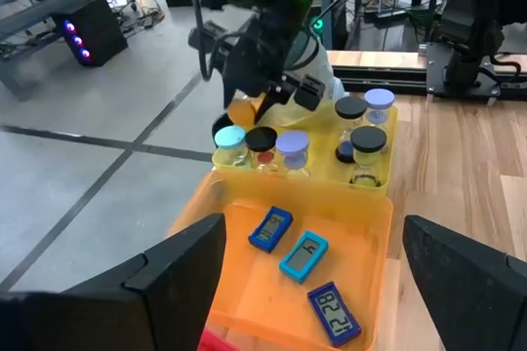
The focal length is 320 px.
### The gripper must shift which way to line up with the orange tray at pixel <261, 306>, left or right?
Confirmed: left.

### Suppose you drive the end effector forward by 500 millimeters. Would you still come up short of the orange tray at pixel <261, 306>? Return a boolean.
false

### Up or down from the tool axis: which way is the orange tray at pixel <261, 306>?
Move down.

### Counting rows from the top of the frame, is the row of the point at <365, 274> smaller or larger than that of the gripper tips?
The row number is larger for the point at <365, 274>.

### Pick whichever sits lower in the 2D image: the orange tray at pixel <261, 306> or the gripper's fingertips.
The orange tray at pixel <261, 306> is lower in the 2D image.

